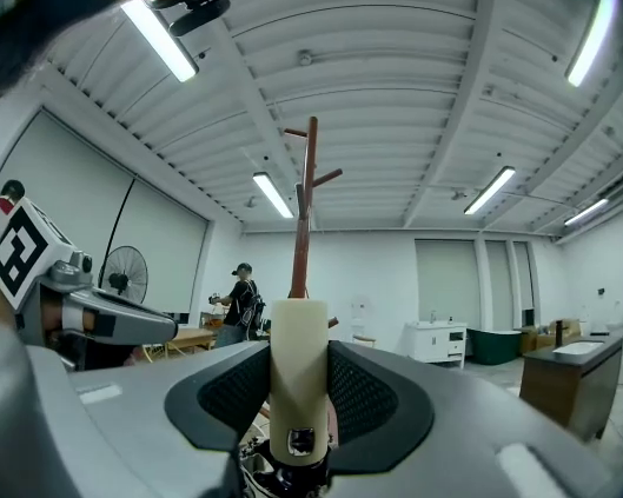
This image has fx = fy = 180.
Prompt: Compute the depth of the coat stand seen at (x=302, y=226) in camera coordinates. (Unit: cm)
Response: 42.2cm.

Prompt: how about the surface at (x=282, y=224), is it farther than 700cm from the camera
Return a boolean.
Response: False

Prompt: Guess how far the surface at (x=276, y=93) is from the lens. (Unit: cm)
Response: 133.9cm.

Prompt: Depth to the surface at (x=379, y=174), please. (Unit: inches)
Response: 91.8in.

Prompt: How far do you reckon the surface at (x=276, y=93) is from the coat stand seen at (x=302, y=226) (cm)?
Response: 169.5cm.

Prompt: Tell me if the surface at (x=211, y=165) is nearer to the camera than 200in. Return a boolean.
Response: True

